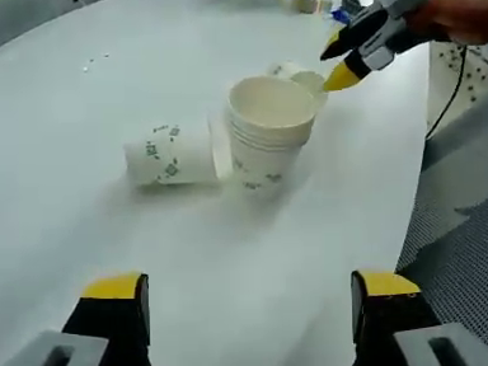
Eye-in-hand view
the white paper cup at <173, 156> how wide
(1) 2.0 cm
(2) 5.6 cm
(3) 3.3 cm
2
So how far away from us is the white paper cup at <173, 156> in this picture?
(1) 9.3 cm
(2) 5.8 cm
(3) 14.9 cm
(4) 24.0 cm
4
What's the range from the camera to the top cup at <272, 109>?
(1) 6.7 cm
(2) 24.2 cm
(3) 12.7 cm
2
